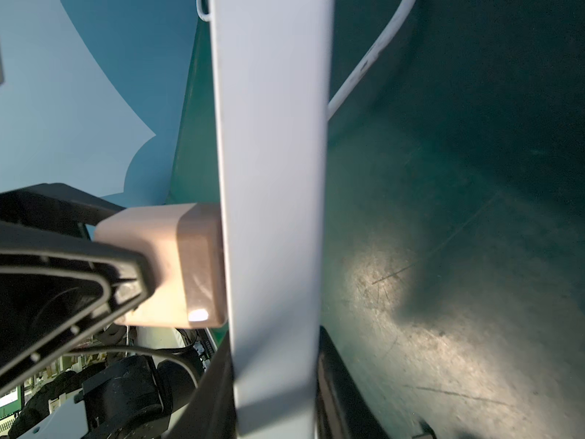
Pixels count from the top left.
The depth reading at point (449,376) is 16.0 centimeters.
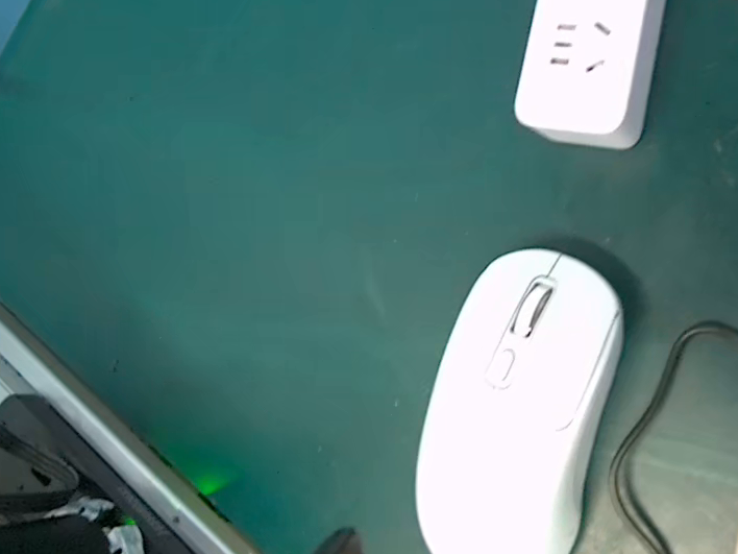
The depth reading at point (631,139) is 24.7 centimeters.
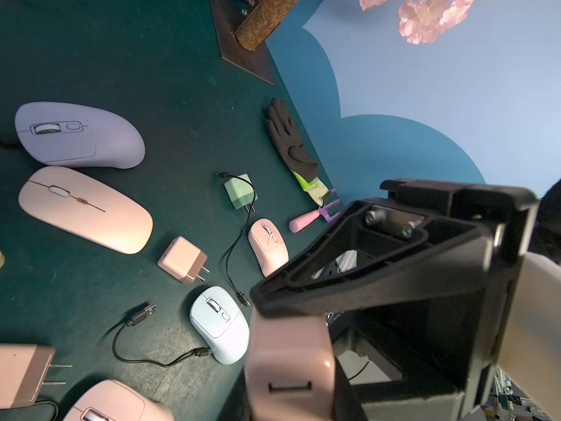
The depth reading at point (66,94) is 28.1 centimeters.
